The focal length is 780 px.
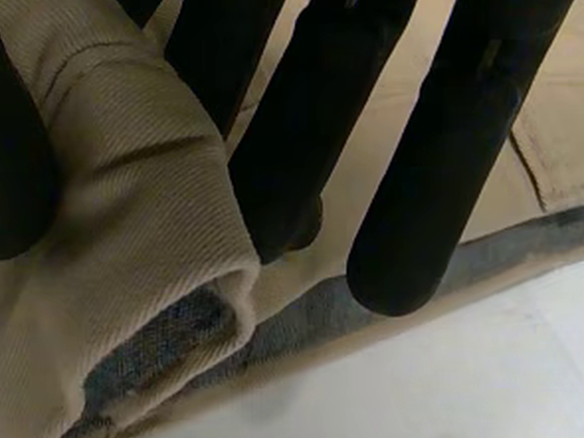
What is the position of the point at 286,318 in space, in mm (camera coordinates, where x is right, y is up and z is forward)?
(-2, -21, 170)

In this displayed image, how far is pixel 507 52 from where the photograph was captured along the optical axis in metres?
0.138

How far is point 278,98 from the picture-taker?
148 millimetres

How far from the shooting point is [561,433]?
197mm

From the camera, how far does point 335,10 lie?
14.6 cm

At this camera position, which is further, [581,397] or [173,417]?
[581,397]

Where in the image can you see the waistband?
[135,232]

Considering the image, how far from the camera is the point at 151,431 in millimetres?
141

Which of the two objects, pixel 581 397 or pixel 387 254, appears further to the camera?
pixel 581 397

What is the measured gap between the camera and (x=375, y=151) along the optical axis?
0.205 meters

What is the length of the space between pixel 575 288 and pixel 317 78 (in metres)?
0.112

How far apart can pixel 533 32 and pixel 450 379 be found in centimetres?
8.2

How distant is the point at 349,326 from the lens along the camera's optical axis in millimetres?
178

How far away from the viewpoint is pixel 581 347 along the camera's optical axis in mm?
213

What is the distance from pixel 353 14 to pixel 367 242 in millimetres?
40

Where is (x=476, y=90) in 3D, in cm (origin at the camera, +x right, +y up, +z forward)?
(3.0, 2.1, 13.8)

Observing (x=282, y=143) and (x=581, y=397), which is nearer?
(x=282, y=143)

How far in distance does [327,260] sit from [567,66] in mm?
122
